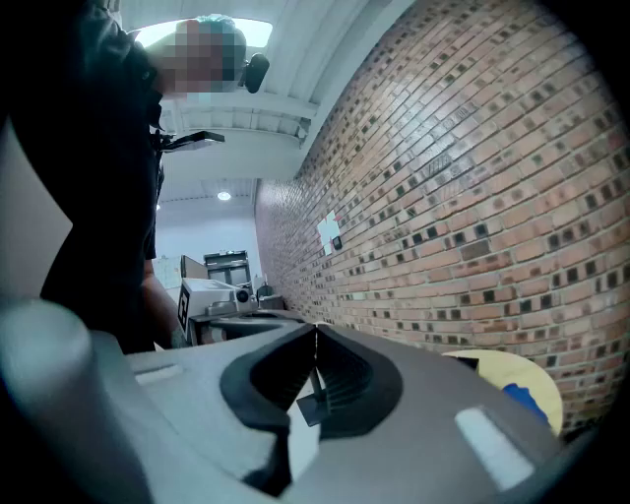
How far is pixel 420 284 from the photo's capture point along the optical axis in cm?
61.6

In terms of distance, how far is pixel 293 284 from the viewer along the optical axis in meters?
2.239

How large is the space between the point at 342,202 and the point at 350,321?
3.070 ft

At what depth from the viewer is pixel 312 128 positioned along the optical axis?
1231 mm

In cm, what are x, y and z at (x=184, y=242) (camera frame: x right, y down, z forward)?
(-492.1, -36.1, 445.3)

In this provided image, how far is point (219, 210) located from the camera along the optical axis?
16.900 feet

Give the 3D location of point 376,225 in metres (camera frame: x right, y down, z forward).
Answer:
(0.350, -0.154, 0.823)

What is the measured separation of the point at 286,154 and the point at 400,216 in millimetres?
1357

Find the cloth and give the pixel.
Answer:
(528, 402)

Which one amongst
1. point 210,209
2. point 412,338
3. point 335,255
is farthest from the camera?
point 210,209

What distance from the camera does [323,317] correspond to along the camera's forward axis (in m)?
1.520

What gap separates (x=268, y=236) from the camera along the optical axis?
3.535 meters

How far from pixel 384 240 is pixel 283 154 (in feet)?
4.505

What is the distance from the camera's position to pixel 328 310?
1.413m

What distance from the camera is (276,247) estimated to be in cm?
296.5

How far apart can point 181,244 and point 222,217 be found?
1.907 meters

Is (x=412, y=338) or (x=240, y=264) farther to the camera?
(x=240, y=264)

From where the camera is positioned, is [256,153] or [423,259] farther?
[256,153]
